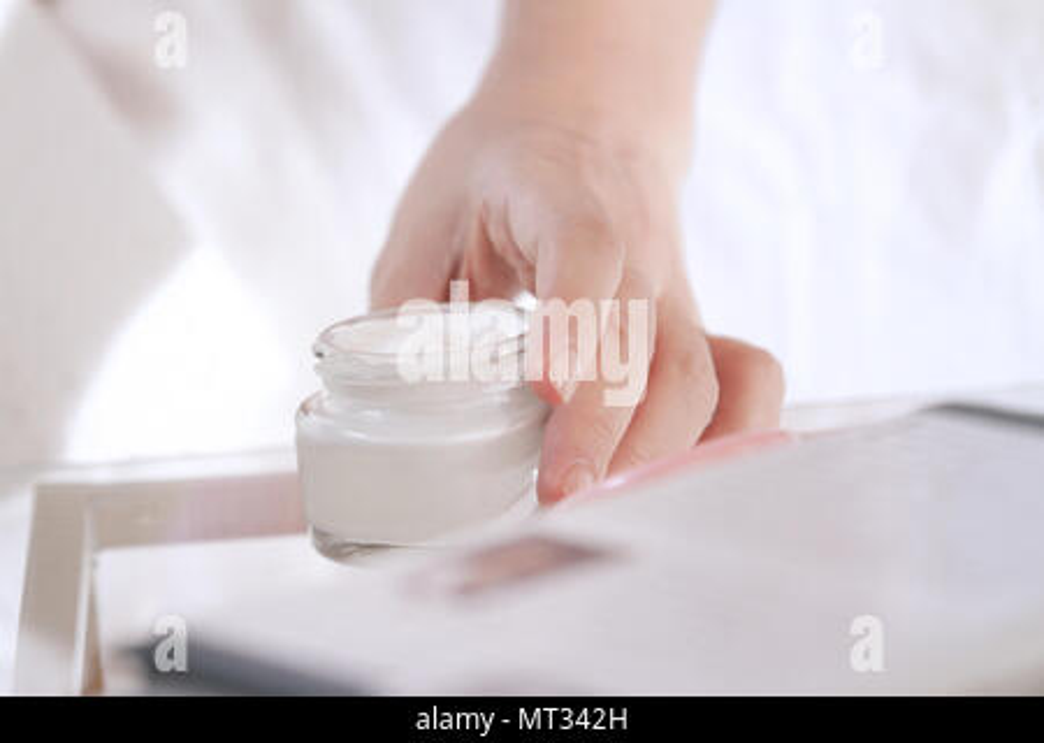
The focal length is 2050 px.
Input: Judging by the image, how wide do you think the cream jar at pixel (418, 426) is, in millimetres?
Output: 63 mm
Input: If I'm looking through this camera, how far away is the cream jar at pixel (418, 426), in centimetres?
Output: 51 cm
